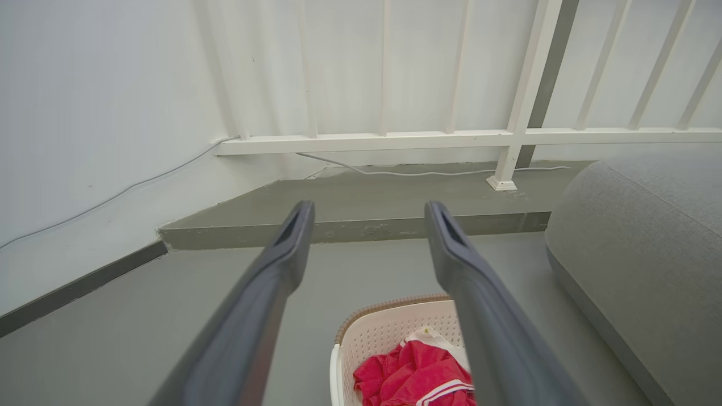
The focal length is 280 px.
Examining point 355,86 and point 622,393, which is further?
point 355,86

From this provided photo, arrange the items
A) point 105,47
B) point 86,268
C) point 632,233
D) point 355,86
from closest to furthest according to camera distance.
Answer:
point 632,233, point 105,47, point 86,268, point 355,86

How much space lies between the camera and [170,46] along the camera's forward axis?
579mm

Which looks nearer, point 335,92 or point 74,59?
point 74,59

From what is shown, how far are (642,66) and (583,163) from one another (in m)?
0.36

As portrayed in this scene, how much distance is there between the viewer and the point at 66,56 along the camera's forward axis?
46.4 centimetres

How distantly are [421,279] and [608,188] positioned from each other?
411mm

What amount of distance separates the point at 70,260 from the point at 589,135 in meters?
1.39

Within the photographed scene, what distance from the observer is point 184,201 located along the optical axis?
748 mm

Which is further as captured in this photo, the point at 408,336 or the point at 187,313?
the point at 187,313

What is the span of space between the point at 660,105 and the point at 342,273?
3.680ft

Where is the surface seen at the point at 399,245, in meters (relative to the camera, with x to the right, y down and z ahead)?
(0.108, 0.118, 0.779)

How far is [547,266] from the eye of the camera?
0.70 meters

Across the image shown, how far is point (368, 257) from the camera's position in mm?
744

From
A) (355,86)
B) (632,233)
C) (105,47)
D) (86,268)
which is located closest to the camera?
(632,233)

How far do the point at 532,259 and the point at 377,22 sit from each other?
0.80 meters

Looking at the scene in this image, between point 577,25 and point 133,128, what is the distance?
126.1cm

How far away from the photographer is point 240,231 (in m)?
0.75

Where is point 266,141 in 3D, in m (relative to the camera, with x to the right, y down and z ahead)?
(-0.259, -0.171, 0.753)

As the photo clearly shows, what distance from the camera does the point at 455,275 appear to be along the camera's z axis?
80 millimetres

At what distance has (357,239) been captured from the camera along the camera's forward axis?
78.6 cm

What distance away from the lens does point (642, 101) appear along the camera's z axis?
0.77 m

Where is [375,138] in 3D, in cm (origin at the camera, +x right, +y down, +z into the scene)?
(3.9, -18.0, 76.0)
